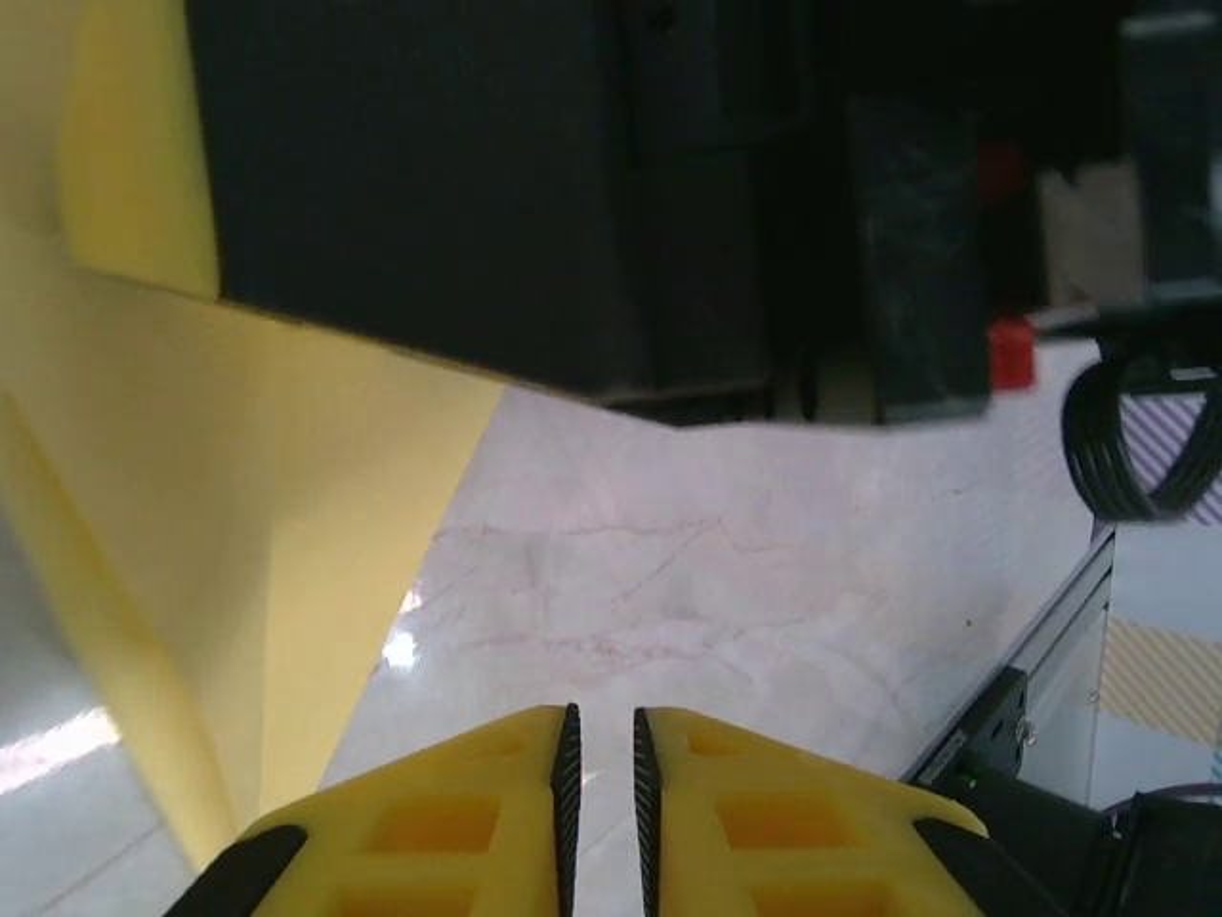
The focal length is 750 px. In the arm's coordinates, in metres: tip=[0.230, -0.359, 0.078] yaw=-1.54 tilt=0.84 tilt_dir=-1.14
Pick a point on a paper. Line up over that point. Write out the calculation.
Paper: at (249, 478)
Going straight down, the gripper lands at: (363, 620)
Error right in the picture ≈ -0.017 m
Error up in the picture ≈ 0.029 m
Picture right, in the arm's axes = (cos(yaw), sin(yaw)) = (cos(-1.54), sin(-1.54)) = (0.031, -1.000)
Picture up, in the arm's axes = (-sin(yaw), cos(yaw)) = (1.000, 0.031)
Move = error right × picture right + error up × picture up = -0.017 × (0.031, -1.000) + 0.029 × (1.000, 0.031) = (0.028, 0.018) m
Target = tip + move = (0.230, -0.359) + (0.028, 0.018) = (0.258, -0.341) m
Length of the move = √(0.028² + 0.018²) = 0.033 m
Lined up already (within 0.02 m)? 0.033 ≥ 0.02, so no
